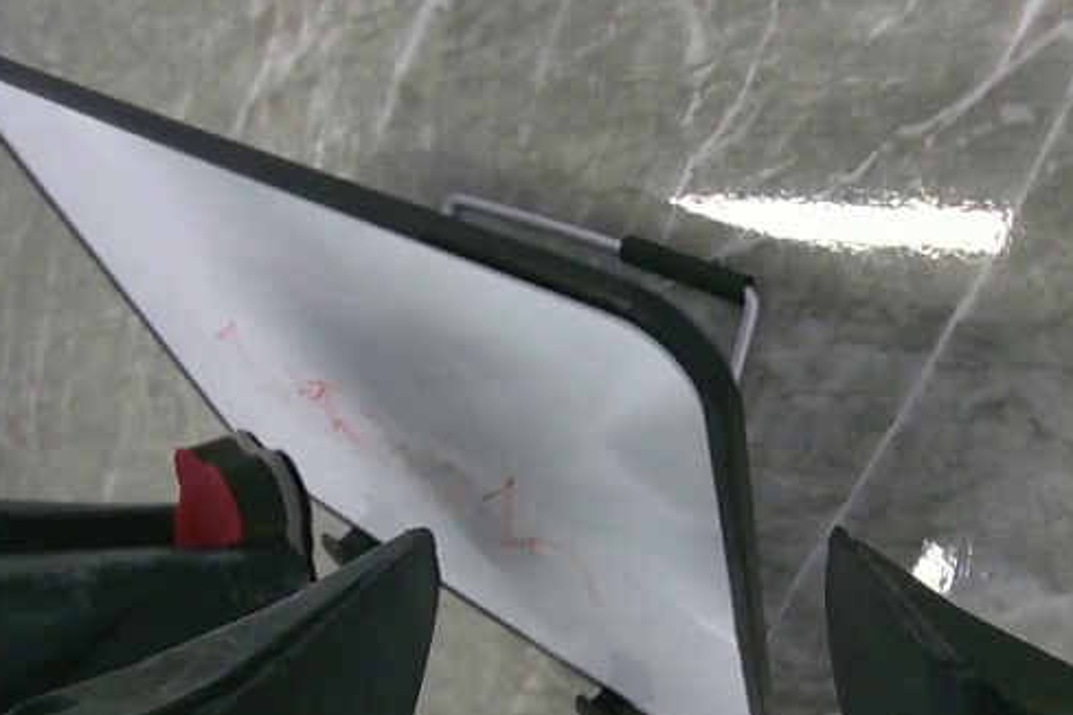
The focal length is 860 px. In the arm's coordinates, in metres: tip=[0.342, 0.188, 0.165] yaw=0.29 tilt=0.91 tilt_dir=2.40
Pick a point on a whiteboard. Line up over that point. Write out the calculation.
Whiteboard: at (457, 382)
Going straight down, the gripper lands at: (707, 523)
Gap right in the picture ≈ -0.064 m
Gap up in the picture ≈ 0.026 m
Picture right, in the arm's axes = (cos(yaw), sin(yaw)) = (cos(0.29), sin(0.29)) = (0.958, 0.286)
Picture up, in the arm's axes = (-sin(yaw), cos(yaw)) = (-0.286, 0.958)
Move = gap right · picture right + gap up · picture up = -0.064 · (0.958, 0.286) + 0.026 · (-0.286, 0.958) = (-0.069, 0.007) m
New position = tip + move = (0.342, 0.188) + (-0.069, 0.007) = (0.273, 0.195) m
Length of the move = √((-0.069)² + 0.007²) = 0.069 m
Lined up before moving (within 0.02 m)? 0.069 ≥ 0.02, so no
